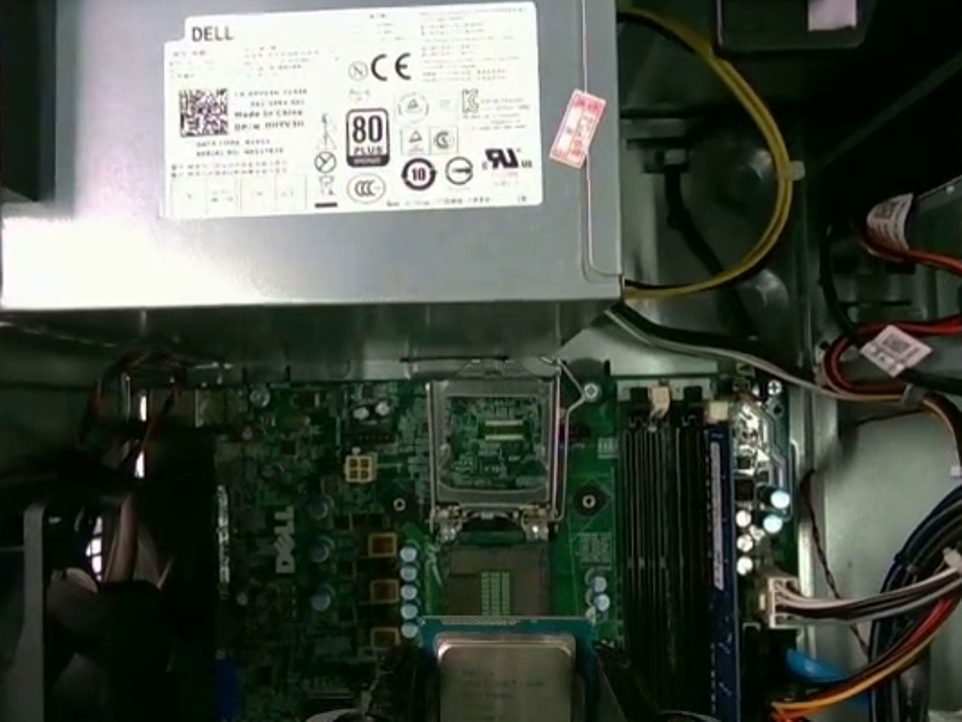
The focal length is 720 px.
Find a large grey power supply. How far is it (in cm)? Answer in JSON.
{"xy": [304, 222], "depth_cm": 14.6}
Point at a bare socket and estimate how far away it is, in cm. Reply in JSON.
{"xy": [495, 583], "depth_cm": 28.1}
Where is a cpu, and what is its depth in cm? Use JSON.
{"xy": [506, 708], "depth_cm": 14.9}
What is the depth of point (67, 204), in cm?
14.7
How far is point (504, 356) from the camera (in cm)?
28.6
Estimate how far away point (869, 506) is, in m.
0.291
